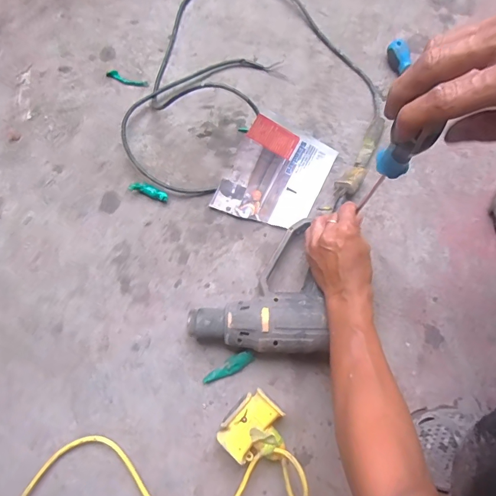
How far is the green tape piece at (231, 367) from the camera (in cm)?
53.1
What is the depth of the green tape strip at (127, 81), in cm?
63.1
